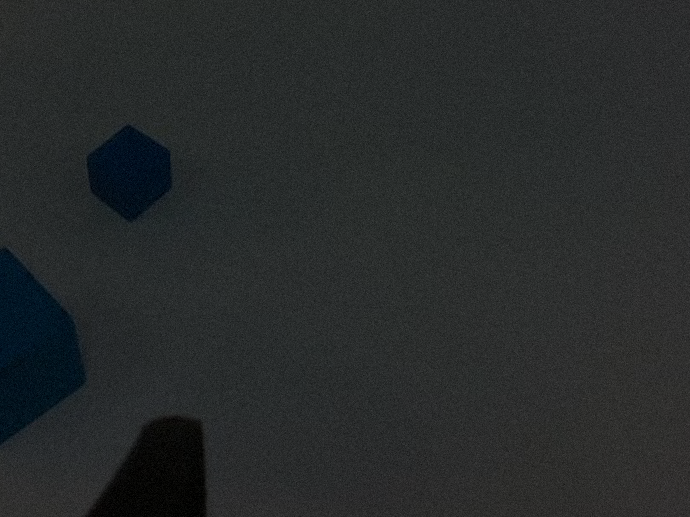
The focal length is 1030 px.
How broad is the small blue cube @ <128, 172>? Roughly 1.6 inches.
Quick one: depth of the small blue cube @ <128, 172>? Roughly 19.0 inches.
